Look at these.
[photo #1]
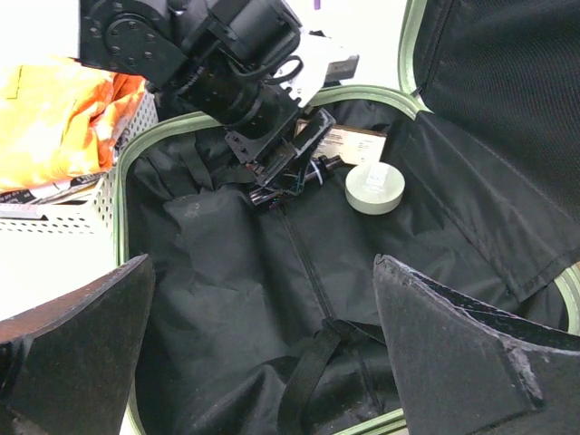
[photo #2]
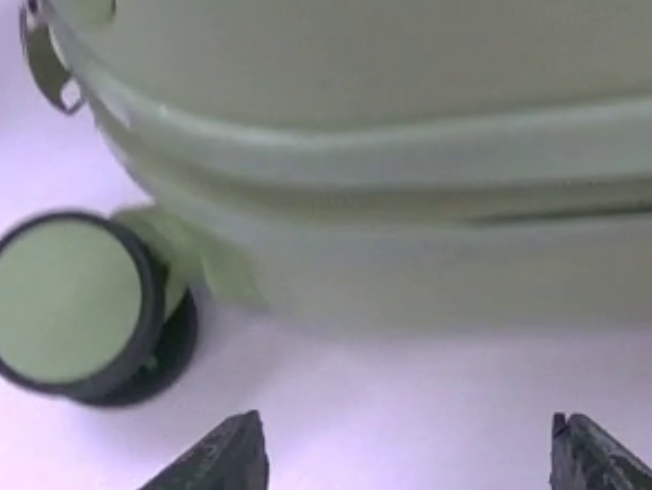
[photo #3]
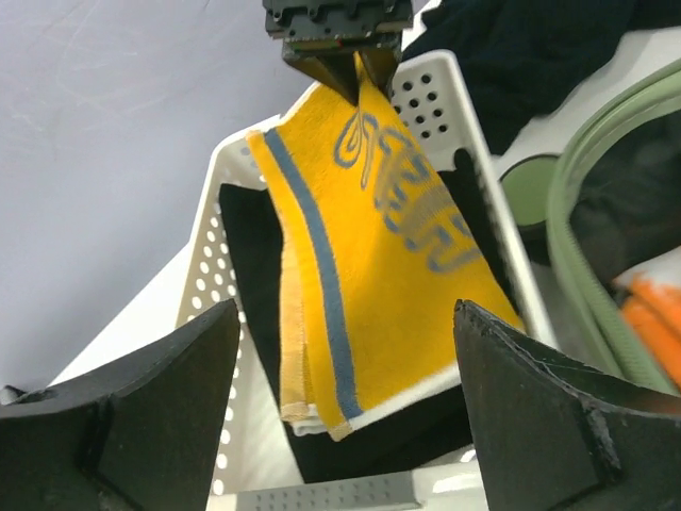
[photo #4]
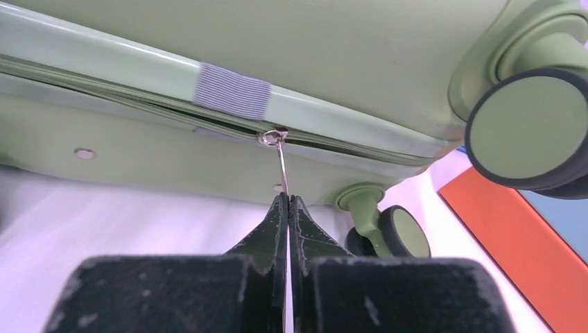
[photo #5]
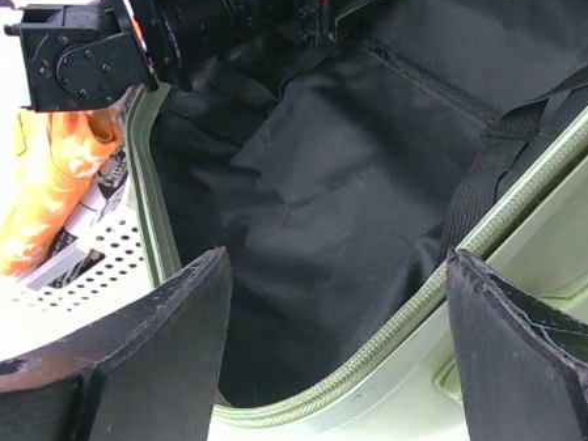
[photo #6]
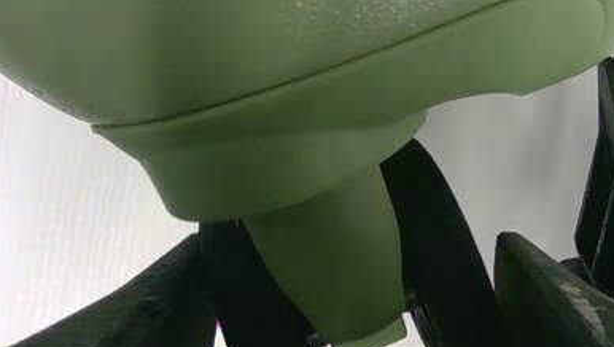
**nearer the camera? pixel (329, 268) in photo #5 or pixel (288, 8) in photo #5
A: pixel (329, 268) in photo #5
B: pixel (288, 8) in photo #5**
A: pixel (329, 268) in photo #5

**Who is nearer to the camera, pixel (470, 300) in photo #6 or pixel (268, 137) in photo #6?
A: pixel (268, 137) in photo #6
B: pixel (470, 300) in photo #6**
A: pixel (268, 137) in photo #6

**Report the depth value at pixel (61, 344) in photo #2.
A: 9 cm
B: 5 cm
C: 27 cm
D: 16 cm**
C: 27 cm

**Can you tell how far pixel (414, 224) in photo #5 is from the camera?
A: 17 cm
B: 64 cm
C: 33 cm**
C: 33 cm

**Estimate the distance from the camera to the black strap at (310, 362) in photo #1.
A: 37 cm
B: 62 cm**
A: 37 cm

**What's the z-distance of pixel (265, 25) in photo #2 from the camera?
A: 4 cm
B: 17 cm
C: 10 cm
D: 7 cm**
B: 17 cm

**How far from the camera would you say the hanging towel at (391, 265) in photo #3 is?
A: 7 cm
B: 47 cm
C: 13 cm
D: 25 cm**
D: 25 cm

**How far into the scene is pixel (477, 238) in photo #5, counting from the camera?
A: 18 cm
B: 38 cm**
A: 18 cm

